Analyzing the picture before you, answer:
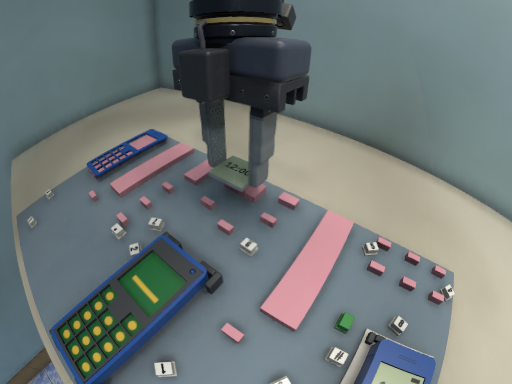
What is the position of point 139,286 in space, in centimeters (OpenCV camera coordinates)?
(-9.0, 7.3, 14.6)

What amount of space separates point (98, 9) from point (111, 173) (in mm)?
538

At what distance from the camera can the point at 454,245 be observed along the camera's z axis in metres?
0.211

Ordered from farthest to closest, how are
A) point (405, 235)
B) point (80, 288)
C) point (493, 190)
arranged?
1. point (493, 190)
2. point (405, 235)
3. point (80, 288)

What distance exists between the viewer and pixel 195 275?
0.513 feet

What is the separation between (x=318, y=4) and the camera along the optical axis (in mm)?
294

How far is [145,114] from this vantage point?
47.7cm

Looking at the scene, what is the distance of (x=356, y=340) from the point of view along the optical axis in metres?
0.136

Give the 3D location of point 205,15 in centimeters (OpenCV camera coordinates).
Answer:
(-3.3, -11.6, 11.3)

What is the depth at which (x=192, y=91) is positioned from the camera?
141 millimetres

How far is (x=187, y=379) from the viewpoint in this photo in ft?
0.368

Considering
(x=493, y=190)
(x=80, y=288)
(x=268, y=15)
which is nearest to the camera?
(x=268, y=15)

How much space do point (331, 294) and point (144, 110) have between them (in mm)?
565

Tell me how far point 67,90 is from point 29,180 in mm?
308

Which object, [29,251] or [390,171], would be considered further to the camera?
[390,171]

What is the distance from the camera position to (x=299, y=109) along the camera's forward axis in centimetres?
44.8

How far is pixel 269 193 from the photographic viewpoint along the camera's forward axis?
0.866 ft

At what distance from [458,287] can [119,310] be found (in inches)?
13.17

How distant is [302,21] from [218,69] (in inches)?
13.19

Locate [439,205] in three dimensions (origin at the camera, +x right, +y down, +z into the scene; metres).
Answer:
(0.289, 0.021, 0.270)

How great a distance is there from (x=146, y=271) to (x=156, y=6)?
2.490ft

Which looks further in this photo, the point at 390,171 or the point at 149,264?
the point at 390,171
